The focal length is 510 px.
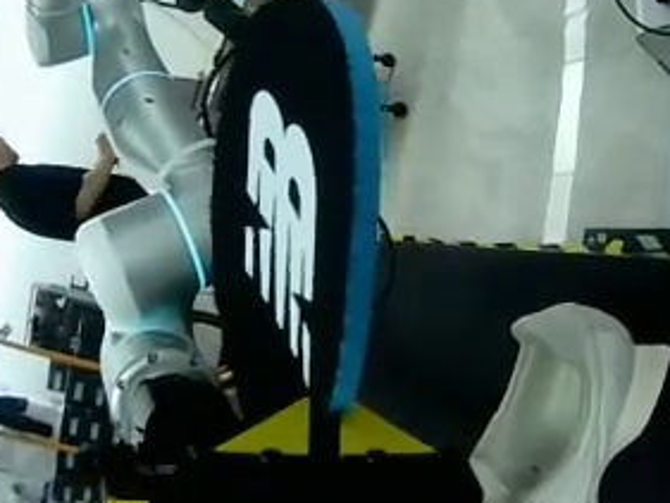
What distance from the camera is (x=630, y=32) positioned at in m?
1.183

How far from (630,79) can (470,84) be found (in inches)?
29.91

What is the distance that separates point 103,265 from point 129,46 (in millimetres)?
302

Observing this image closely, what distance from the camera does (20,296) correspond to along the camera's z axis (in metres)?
2.859

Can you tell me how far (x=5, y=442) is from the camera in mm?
2606

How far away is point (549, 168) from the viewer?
1409mm

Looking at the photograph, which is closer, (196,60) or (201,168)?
(201,168)

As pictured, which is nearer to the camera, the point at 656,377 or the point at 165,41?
the point at 656,377

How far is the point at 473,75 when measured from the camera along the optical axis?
1.842 meters

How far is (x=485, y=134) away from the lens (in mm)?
1719

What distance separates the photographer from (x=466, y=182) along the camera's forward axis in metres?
1.755

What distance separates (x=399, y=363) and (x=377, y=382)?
47 mm

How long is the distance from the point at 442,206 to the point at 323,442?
181.0 centimetres

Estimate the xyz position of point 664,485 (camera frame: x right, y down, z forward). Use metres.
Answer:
(0.235, 0.170, 0.274)

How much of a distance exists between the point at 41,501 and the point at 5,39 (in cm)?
323.2

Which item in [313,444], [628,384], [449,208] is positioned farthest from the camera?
[449,208]

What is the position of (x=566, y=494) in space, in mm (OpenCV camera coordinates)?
(147, 155, 268)

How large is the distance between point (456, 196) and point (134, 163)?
1.452 meters

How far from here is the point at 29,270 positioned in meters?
2.887

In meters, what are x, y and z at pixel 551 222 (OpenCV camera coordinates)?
(0.636, -0.078, 1.377)

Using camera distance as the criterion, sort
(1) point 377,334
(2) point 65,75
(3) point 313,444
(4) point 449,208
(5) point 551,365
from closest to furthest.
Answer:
(3) point 313,444 → (5) point 551,365 → (1) point 377,334 → (4) point 449,208 → (2) point 65,75

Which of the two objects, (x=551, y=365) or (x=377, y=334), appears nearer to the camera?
(x=551, y=365)

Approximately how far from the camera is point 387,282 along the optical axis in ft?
2.149
